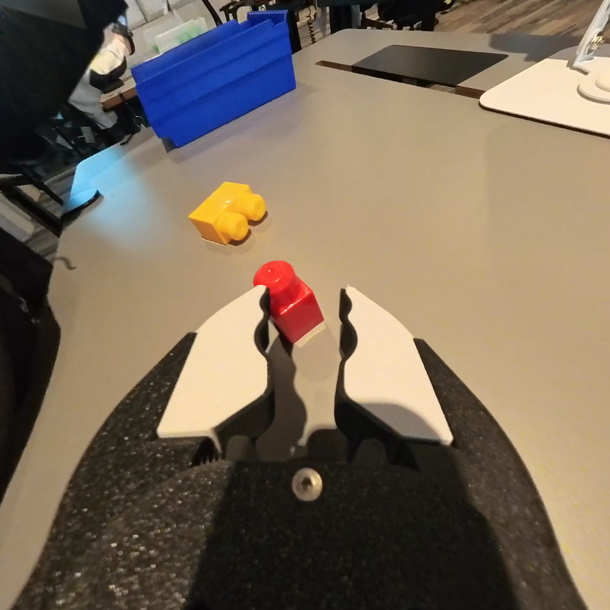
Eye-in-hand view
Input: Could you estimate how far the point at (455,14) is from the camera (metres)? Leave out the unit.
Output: 2.960
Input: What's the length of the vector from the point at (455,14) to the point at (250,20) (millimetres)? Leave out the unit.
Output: 4101
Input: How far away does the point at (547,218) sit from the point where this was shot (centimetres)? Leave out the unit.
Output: 19.6
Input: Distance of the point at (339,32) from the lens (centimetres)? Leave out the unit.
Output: 66.1
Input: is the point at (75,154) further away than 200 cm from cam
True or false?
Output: True.
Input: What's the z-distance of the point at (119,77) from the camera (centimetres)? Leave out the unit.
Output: 145.8
